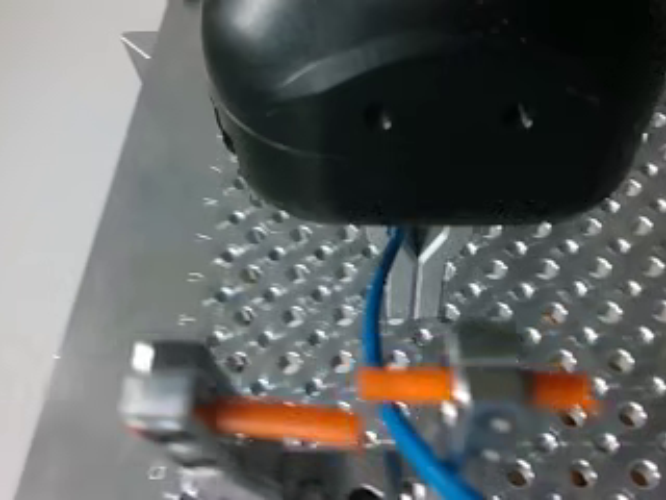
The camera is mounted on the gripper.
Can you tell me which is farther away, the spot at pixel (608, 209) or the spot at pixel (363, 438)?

spot at pixel (608, 209)

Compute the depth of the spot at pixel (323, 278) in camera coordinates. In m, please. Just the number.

0.258

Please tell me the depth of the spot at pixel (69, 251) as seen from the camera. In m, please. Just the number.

0.288

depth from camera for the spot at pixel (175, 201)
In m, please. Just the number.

0.292

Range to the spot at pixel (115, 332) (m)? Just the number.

0.256

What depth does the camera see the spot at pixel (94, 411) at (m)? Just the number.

0.237

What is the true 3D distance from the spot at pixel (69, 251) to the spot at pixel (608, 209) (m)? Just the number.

0.235

